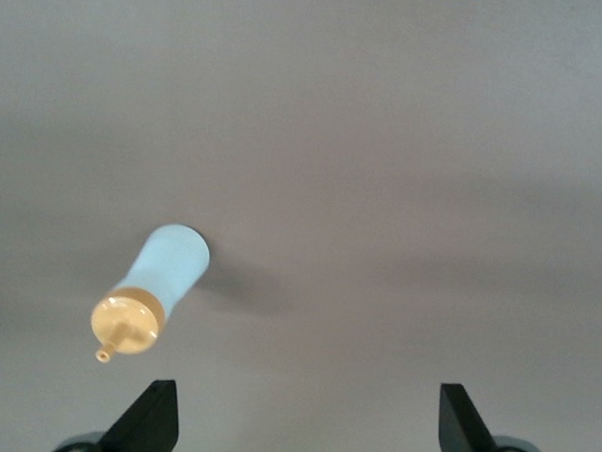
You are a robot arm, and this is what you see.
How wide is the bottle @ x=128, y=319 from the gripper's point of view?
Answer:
Something like 0.052 meters.
